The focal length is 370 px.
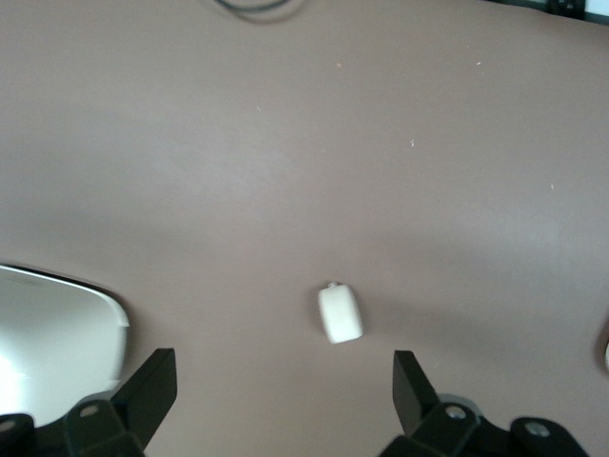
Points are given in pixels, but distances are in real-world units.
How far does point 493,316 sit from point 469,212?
4.87 inches

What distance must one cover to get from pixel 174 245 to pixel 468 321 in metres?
0.358

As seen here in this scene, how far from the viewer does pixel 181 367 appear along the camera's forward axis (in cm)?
45.5

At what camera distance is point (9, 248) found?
45.7cm

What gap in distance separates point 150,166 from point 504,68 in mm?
415

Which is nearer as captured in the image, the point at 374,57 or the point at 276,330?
the point at 374,57

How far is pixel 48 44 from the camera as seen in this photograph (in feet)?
1.417

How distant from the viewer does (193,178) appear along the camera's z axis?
434 millimetres

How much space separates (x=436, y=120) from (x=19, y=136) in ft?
1.622

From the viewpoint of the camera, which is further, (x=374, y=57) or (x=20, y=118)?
(x=20, y=118)

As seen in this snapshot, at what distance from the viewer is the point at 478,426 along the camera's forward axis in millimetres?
99

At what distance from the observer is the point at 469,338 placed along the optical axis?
42.8 centimetres

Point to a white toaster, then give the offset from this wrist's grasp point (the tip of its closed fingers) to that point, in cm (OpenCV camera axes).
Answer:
(52,327), offset (-28.6, 4.9, 26.1)

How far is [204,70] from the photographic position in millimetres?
422

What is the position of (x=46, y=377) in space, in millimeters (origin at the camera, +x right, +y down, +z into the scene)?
(-305, 169, 427)

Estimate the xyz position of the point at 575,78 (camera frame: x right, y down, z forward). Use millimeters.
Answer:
(289, -166, 394)

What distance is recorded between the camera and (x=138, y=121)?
1.418 feet
